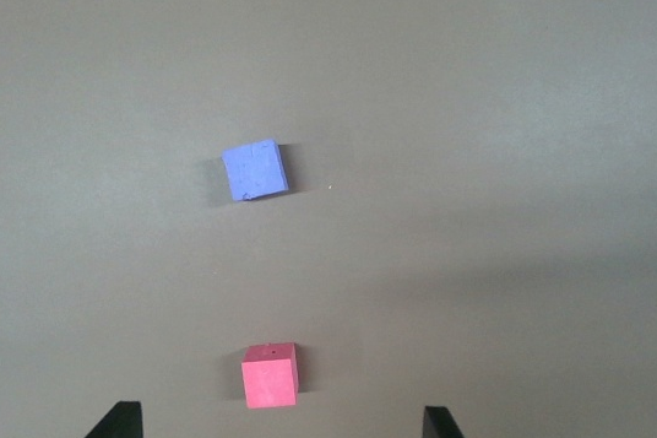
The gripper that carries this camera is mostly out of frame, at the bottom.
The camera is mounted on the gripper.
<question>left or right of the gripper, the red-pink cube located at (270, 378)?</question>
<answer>For the red-pink cube located at (270, 378), it's left.</answer>
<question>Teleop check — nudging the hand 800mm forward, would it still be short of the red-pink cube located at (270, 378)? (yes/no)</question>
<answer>No</answer>
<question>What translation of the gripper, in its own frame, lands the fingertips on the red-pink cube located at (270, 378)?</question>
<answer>Move 43mm left, 125mm down and 401mm forward.</answer>
